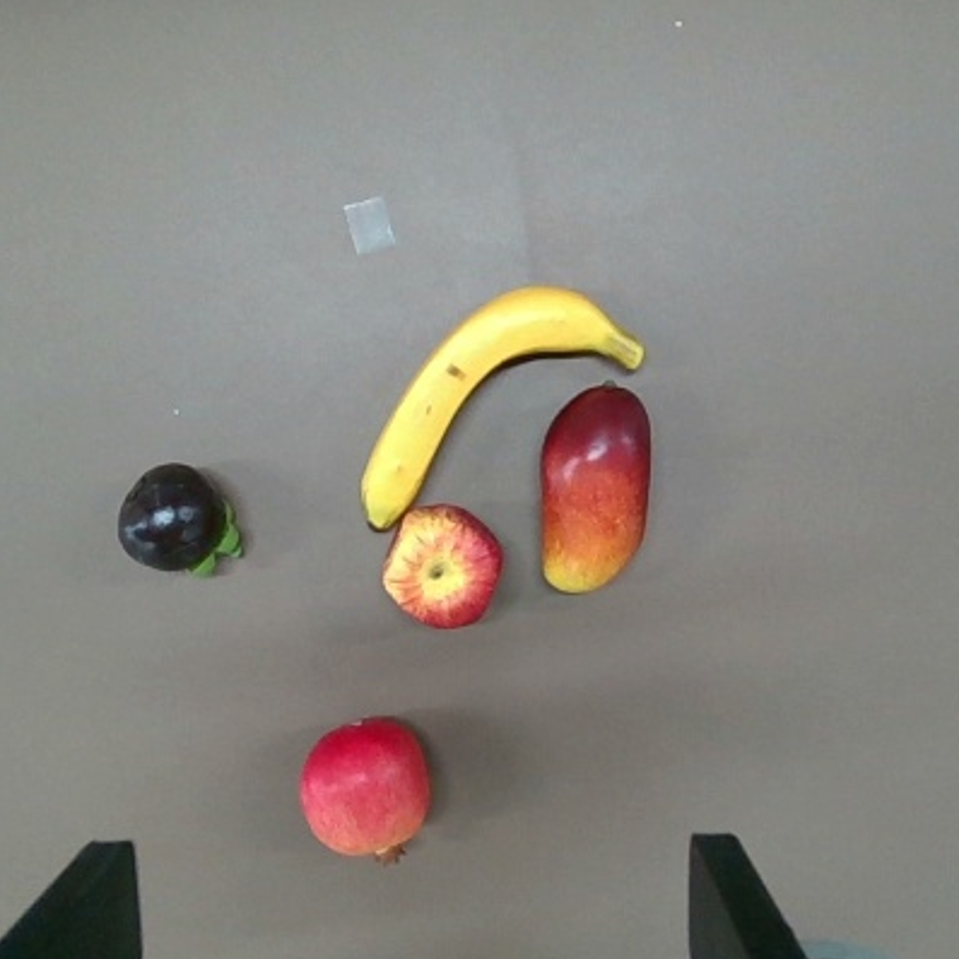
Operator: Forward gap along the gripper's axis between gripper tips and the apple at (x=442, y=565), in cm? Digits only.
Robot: 36.2
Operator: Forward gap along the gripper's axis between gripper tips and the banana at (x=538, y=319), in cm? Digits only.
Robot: 37.8
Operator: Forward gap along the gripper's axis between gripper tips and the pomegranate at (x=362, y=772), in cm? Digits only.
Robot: 36.5
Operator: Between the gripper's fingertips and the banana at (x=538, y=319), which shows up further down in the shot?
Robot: The gripper's fingertips
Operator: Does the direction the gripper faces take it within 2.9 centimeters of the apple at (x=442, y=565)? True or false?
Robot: True
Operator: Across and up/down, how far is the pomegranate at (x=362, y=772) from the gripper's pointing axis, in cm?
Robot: 5.8 to the left, then 12.5 down
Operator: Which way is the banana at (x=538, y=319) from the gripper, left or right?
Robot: right
